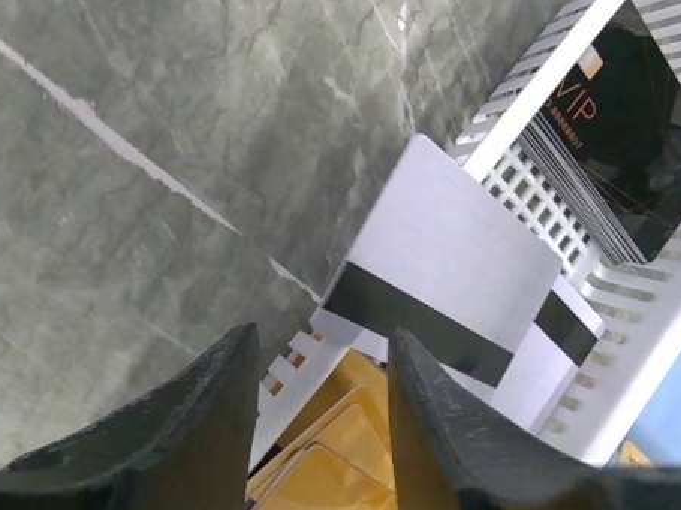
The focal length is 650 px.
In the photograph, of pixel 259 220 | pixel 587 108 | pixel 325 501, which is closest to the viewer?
pixel 325 501

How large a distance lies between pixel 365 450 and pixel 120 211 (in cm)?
9.4

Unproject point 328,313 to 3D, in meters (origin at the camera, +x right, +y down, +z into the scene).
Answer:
(-0.003, 0.014, 0.157)

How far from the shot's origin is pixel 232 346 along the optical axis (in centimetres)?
12.5

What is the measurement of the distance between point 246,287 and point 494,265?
0.073 m

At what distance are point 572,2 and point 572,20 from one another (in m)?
0.013

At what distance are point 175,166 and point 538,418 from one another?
0.474ft

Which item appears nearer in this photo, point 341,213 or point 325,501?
point 325,501

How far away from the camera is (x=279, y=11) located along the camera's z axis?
18.9 centimetres

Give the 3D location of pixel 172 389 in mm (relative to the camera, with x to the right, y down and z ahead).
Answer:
(-26, 21, 102)

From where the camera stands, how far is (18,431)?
17.3 cm

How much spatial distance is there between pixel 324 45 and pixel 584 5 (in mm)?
87

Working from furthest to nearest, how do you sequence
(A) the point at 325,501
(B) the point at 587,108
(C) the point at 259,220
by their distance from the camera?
(B) the point at 587,108
(C) the point at 259,220
(A) the point at 325,501

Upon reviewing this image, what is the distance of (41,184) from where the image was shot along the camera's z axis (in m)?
0.168

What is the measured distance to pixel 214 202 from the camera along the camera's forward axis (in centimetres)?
18.7

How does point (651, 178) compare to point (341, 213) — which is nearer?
point (341, 213)

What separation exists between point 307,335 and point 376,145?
0.070m

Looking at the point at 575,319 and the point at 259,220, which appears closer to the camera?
the point at 259,220

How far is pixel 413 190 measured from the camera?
0.158 meters

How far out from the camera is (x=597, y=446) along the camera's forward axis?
20.6 cm

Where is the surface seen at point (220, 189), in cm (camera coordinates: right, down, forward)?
(-3.4, -1.9, 18.8)

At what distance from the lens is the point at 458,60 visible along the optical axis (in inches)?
8.51

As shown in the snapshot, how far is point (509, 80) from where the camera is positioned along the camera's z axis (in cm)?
21.7
